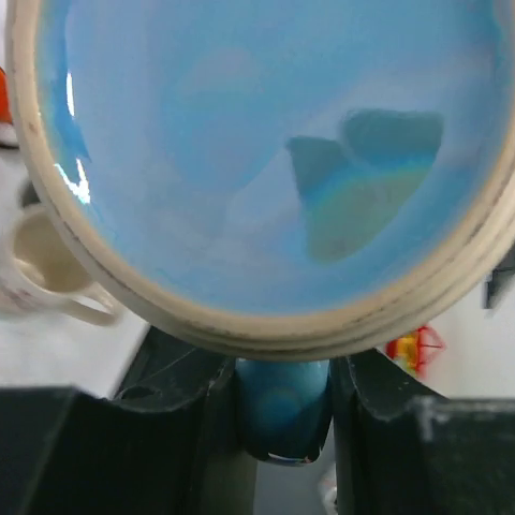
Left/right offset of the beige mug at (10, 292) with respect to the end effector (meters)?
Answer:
left: 0.280 m
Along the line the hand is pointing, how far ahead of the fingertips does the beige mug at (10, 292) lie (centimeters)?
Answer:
14.1 cm
